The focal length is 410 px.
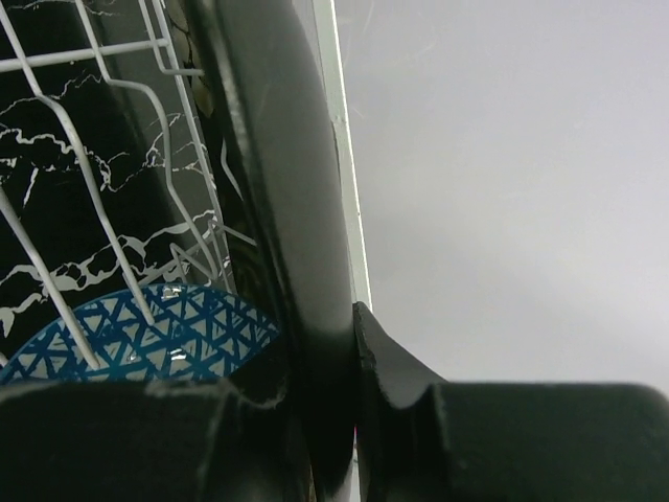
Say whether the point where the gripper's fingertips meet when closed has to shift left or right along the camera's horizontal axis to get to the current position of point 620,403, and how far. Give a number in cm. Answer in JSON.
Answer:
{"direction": "right", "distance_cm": 2.4}

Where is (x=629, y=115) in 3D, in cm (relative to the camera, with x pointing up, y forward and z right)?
(9.0, 25.9, 18.6)

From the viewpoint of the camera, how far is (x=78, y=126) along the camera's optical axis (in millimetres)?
201

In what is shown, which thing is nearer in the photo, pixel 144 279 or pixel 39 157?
pixel 39 157

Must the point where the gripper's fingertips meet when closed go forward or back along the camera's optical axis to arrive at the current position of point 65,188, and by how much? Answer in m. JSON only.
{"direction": "forward", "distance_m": 0.050}

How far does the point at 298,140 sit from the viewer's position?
84 mm

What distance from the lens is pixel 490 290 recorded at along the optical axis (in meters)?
0.378

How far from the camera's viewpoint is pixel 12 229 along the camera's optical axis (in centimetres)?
18.3

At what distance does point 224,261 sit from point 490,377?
0.305m

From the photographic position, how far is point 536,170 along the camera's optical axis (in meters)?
0.304

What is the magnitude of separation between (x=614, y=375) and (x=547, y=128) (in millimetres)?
231

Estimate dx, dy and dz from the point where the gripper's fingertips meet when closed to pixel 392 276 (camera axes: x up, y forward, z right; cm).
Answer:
(-0.3, 28.0, 5.8)

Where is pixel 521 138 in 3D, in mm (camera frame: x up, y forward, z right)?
(86, 298, 134)

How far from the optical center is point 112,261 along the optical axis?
227mm

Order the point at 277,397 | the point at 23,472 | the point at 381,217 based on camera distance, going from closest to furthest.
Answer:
the point at 23,472 → the point at 277,397 → the point at 381,217

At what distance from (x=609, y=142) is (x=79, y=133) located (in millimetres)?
319

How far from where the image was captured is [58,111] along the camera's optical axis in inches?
7.49

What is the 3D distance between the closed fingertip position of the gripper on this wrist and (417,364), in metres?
0.065

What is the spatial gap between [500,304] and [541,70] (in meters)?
0.203

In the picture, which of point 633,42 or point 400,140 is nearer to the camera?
point 633,42

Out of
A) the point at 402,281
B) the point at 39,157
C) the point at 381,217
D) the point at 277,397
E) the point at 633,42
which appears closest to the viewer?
the point at 277,397

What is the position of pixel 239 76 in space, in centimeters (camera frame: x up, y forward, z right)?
(3.0, 6.9, -1.7)

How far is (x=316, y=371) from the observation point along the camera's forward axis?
0.097 m

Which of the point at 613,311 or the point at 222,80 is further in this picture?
the point at 613,311

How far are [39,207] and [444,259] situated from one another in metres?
0.311

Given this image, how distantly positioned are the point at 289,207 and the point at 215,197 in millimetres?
219

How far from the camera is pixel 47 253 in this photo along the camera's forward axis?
0.647 ft
